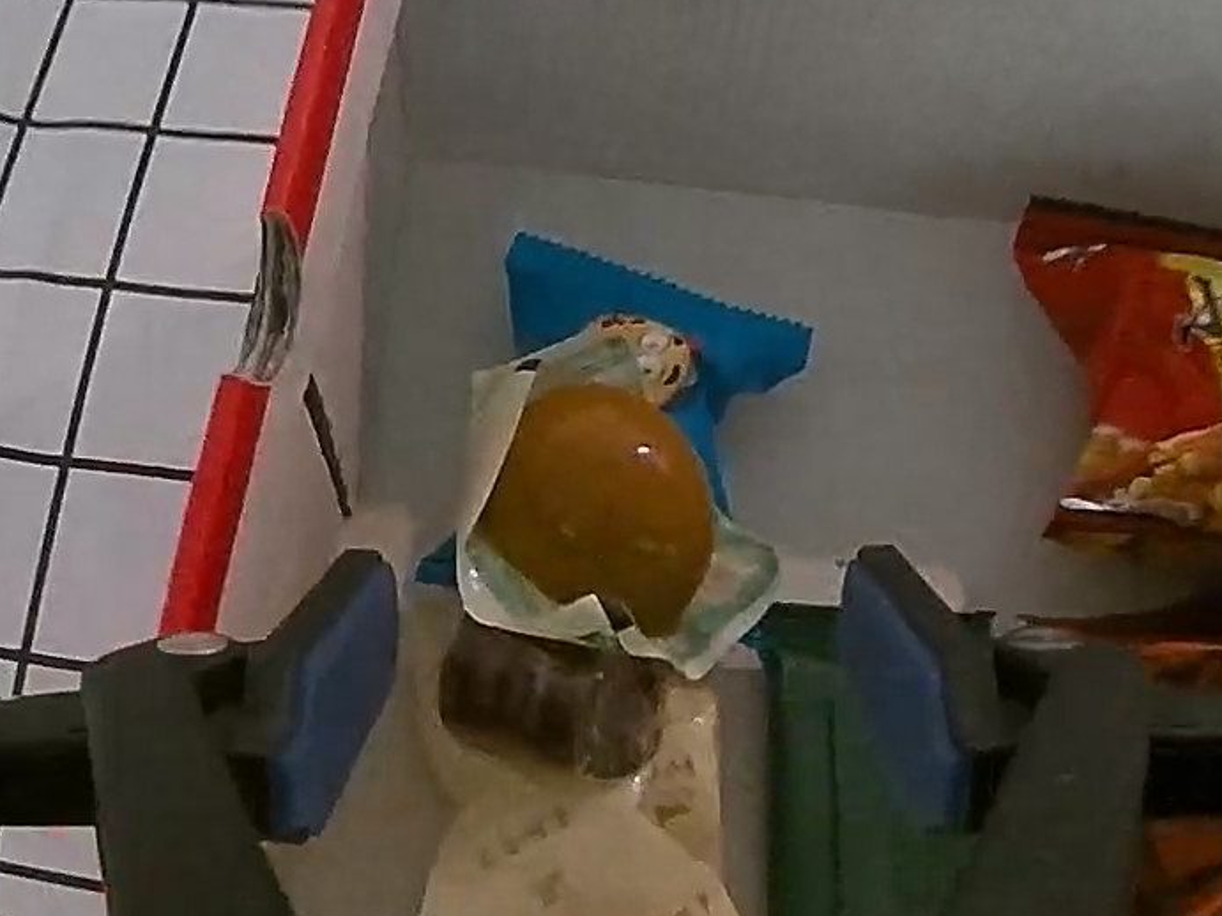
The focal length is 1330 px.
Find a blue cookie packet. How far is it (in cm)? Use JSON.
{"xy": [743, 351], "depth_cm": 28.4}
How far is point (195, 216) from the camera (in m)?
0.323
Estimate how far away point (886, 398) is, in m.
0.308
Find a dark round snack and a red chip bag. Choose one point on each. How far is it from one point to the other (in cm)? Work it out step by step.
Dark round snack: pixel (549, 704), depth ≈ 20.7 cm
Red chip bag: pixel (1221, 395), depth ≈ 26.2 cm
Difference in the image plane ≈ 14.6 cm
Depth difference = 26.2 - 20.7 = 5.5 cm
Distance = sqrt(difference in the image plane^2 + depth difference^2) = sqrt(14.6^2 + 5.5^2) = 15.6 cm
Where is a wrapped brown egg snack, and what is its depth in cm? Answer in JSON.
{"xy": [593, 510], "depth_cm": 22.1}
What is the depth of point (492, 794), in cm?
21.7
